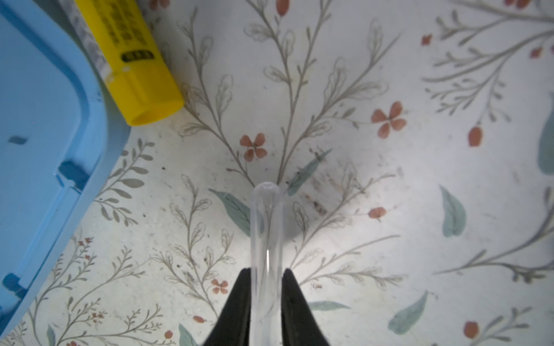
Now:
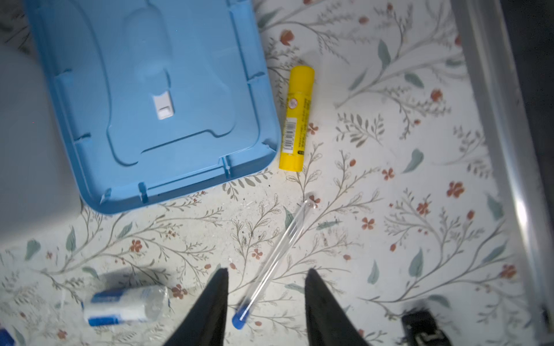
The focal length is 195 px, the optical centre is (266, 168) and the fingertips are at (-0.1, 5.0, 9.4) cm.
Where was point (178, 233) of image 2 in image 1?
[104, 312]
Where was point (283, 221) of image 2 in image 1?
[224, 213]
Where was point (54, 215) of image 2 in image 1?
out of view
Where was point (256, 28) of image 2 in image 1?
out of view
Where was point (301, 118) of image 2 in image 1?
out of view
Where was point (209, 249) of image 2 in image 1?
[154, 312]
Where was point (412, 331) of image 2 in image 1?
out of view
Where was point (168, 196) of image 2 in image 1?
[46, 271]
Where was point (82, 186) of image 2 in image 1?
out of view
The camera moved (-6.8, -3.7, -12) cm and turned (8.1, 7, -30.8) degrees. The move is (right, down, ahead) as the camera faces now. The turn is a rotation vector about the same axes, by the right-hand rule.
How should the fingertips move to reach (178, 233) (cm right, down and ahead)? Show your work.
Match in image 1: (104, 312)
Lens distortion: small
Without the rotation = (104, 312) rotated by (-8.1, -7, 30.8) degrees = (-36, 241)
Shift in x = -36 - 178 = -214 px
Pixels from centre = -36 - 266 = -302 px
Depth = (focal length * move right - pixels from centre * move ahead) / shift = (195 * (-6.8) - (-302) * (-12)) / (-214) = (-1326 - 3624) / (-214) = -4950 / (-214) = 23.1 cm
Right of the camera: about -10.5 cm
Down from the camera: about 7.3 cm
From the fingertips = (right, down, depth) - fingertips = (-10.5, 7.3, 23.1) - (-0.1, 5.0, 9.4) = (-10.4, 2.3, 13.7) cm
Between the fingers? no
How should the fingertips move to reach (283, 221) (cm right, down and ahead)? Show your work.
Match in image 1: (224, 213)
Lens distortion: small
Without the rotation = (224, 213) rotated by (-8.1, -7, 30.8) degrees = (171, 207)
Shift in x = 171 - 283 = -112 px
Pixels from centre = 171 - 266 = -95 px
Depth = (focal length * move right - pixels from centre * move ahead) / shift = (195 * (-6.8) - (-95) * (-12)) / (-112) = (-1326 - 1140) / (-112) = -2466 / (-112) = 22.0 cm
Right of the camera: about 1.9 cm
Down from the camera: about 5.6 cm
From the fingertips = (right, down, depth) - fingertips = (1.9, 5.6, 22.0) - (-0.1, 5.0, 9.4) = (2.0, 0.6, 12.6) cm
Between the fingers? no
